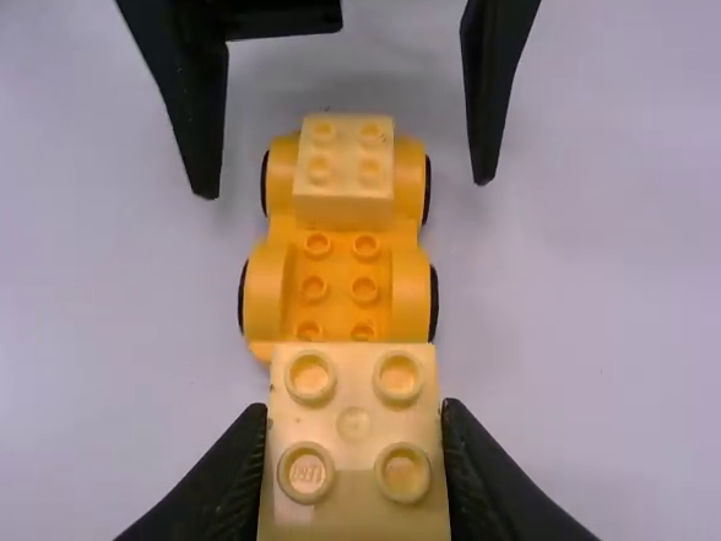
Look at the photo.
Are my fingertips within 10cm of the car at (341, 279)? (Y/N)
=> Y
